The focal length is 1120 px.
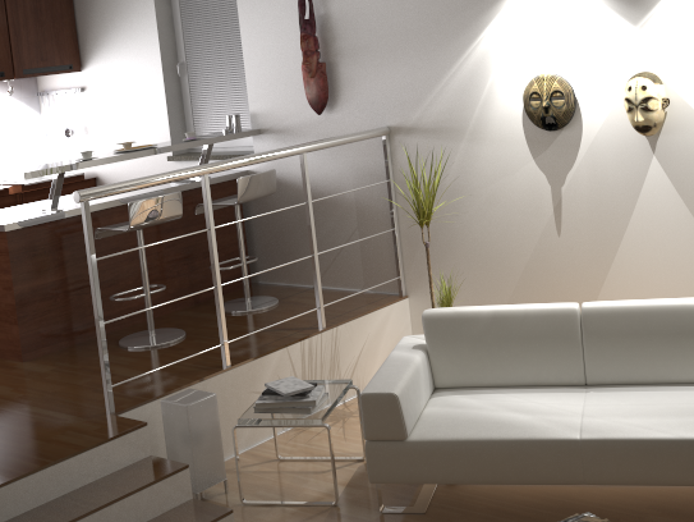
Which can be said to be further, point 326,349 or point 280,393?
point 326,349

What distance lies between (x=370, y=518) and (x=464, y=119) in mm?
2449

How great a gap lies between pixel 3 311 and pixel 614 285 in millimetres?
3398

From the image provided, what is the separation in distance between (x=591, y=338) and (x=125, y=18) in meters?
4.58

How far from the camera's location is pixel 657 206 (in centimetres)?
580

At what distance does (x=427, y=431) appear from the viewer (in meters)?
4.83

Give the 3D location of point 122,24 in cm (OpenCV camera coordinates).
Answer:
(-168, -175, 817)

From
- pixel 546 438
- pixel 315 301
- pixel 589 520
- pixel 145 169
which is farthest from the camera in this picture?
pixel 145 169

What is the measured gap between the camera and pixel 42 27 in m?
8.28

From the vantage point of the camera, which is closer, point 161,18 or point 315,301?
point 315,301

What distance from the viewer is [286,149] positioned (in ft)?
20.0

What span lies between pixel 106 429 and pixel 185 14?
149 inches

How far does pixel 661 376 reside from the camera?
5067 millimetres

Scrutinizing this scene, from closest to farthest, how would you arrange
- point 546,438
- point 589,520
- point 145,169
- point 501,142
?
point 589,520 → point 546,438 → point 501,142 → point 145,169

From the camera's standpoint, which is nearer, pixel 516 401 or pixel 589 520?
pixel 589 520

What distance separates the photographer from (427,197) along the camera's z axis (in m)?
6.07

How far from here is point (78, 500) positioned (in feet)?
15.5

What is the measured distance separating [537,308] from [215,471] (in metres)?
1.67

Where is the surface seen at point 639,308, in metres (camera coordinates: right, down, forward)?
(1.30, 0.20, 5.11)

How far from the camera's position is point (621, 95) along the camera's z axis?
5775 millimetres

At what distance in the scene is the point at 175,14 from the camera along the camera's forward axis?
314 inches

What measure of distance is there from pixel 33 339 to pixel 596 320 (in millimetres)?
3175

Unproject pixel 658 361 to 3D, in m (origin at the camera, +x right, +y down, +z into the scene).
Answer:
(1.37, 0.43, 5.06)
